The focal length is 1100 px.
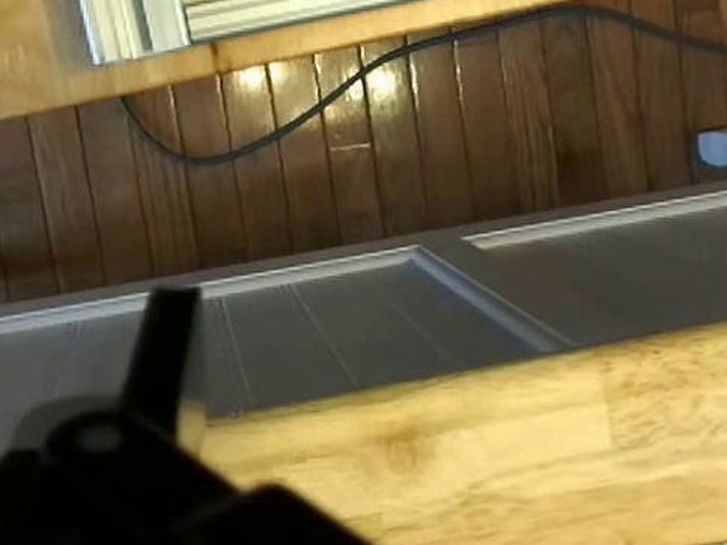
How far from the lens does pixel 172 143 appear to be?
132.8cm

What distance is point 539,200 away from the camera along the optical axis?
56.41 inches

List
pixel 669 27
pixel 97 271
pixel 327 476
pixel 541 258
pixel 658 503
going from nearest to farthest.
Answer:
pixel 327 476, pixel 658 503, pixel 541 258, pixel 97 271, pixel 669 27

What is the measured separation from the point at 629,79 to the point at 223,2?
1.10 metres

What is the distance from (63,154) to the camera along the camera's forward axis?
1305 mm

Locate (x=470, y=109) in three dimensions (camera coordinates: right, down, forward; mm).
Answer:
(134, -207, 1392)

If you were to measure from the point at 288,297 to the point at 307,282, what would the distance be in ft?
0.25

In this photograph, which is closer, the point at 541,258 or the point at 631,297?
the point at 631,297

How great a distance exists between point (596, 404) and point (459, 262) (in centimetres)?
36.0

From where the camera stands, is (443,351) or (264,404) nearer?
(264,404)

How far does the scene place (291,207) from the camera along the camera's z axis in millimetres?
1372

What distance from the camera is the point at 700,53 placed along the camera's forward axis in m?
1.44

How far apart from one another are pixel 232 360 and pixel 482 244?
0.35m

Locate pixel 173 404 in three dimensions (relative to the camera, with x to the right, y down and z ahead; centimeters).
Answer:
(-2.2, 1.5, 12.7)

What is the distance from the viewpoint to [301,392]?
1.579 feet

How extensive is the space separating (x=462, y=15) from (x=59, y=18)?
6.68 inches

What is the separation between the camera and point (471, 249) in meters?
0.88

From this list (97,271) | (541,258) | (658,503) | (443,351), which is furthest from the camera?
(97,271)

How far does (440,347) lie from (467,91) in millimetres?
853

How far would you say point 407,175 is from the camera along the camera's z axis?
139.3 centimetres

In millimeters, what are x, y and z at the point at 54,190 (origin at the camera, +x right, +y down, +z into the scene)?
(-373, -99, 1311)

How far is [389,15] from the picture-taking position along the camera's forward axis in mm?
460

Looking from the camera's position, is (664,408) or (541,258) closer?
(664,408)
